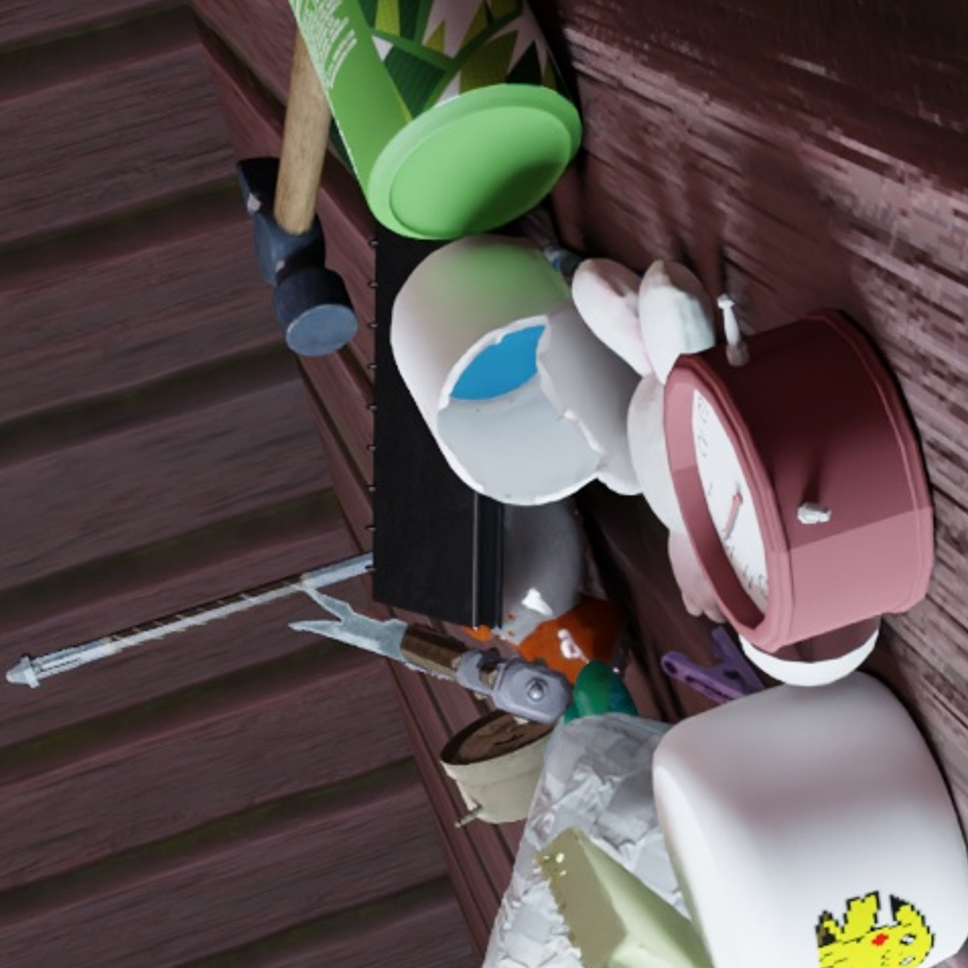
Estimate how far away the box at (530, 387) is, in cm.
68.5
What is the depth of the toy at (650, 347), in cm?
60.2
